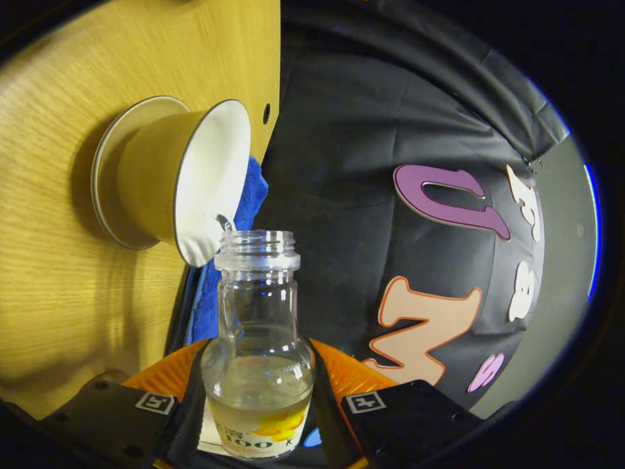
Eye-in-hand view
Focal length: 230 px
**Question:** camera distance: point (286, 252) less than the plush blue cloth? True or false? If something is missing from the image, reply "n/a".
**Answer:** true

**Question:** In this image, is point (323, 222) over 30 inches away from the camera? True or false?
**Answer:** false

